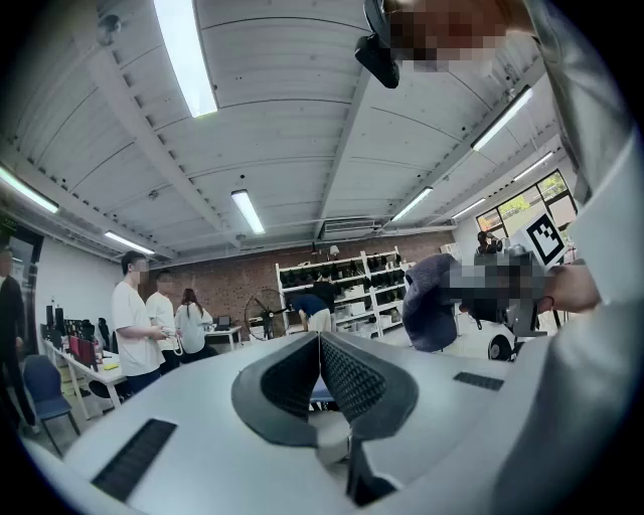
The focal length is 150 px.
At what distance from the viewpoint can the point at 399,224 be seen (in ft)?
14.685

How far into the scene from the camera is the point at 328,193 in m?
2.337

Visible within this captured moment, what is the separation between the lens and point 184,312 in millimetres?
1763

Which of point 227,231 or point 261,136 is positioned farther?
point 227,231

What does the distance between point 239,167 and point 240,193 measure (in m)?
0.408

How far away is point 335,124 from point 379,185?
1583mm

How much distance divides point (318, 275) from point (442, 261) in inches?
122.31

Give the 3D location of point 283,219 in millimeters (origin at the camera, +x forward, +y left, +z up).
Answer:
(3286, 791, 859)

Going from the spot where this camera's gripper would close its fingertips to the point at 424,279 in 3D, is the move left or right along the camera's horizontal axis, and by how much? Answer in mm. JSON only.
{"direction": "right", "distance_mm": 141}

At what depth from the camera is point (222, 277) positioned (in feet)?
11.643

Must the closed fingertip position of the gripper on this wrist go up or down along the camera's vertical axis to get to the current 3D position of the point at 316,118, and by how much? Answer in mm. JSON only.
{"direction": "up", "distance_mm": 1508}

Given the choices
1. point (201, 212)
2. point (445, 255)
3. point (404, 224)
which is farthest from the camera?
point (404, 224)

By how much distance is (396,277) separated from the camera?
11.377ft

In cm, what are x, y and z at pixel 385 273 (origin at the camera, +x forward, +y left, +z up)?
(349.8, -163.6, -36.7)

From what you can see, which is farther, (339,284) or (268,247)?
(268,247)

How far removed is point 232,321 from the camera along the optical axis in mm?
3263

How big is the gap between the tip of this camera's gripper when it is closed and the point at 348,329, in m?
3.333

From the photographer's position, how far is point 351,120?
120.6 centimetres

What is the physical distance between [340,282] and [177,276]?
444.8 cm

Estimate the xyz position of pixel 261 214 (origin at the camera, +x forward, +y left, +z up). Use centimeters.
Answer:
(288.8, 115.9, 87.6)

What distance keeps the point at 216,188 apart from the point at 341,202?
2.291 meters

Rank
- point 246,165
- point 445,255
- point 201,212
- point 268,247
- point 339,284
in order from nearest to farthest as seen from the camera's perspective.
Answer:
point 445,255 → point 246,165 → point 201,212 → point 339,284 → point 268,247

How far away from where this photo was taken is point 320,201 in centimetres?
285.8

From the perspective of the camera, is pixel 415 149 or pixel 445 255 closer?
pixel 445 255

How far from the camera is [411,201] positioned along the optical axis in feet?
8.457

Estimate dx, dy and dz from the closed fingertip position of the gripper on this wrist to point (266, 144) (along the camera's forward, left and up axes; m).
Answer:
(1.328, 0.604, 1.351)

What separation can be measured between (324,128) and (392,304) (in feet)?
11.857
